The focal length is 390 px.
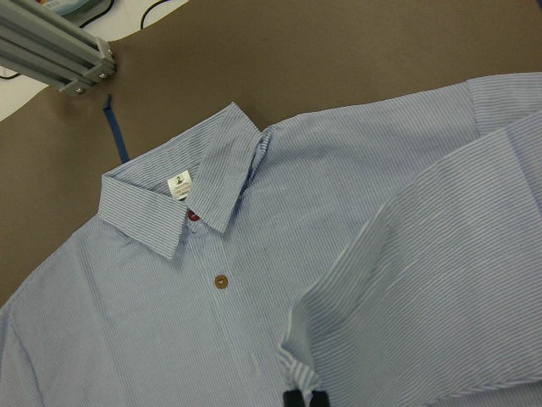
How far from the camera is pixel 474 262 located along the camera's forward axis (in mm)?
276

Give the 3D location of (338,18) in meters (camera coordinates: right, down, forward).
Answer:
(0.060, -0.167, 0.354)

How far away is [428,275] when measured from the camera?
0.277 metres

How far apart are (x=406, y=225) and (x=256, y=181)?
0.482 feet

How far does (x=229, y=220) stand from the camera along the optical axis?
1.223 ft

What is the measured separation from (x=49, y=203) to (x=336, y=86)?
1.121 ft

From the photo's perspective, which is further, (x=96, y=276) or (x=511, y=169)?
(x=96, y=276)

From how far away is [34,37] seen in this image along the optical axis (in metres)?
0.336

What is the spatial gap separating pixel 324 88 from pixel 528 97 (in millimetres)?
162

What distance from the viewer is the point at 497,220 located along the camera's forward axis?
0.916 ft

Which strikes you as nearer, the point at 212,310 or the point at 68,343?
the point at 212,310

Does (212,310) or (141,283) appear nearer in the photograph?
(212,310)

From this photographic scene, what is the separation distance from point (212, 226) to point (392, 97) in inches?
7.71

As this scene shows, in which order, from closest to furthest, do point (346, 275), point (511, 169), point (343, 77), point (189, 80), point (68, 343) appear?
point (346, 275), point (511, 169), point (343, 77), point (189, 80), point (68, 343)

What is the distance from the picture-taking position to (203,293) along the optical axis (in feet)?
1.235

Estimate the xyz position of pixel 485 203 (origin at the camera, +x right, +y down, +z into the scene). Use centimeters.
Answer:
(15.4, 0.1, 28.2)

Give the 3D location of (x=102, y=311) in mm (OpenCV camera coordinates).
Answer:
(-179, 115, 413)

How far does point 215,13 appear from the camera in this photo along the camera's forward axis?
15.46 inches

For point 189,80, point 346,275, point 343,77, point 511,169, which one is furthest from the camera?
point 189,80

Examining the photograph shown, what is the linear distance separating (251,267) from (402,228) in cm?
14.6

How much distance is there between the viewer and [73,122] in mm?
440

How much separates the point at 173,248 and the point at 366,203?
18.3cm

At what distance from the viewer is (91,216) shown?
0.426 meters
